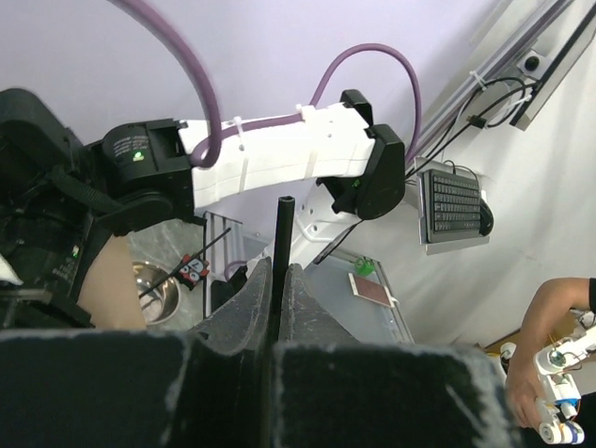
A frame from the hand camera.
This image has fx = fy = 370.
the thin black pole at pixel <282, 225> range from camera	13.0 centimetres
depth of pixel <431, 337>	170.9 centimetres
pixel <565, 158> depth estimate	105.8 centimetres
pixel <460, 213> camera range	84.0 centimetres
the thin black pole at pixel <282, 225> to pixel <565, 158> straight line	122.8 centimetres
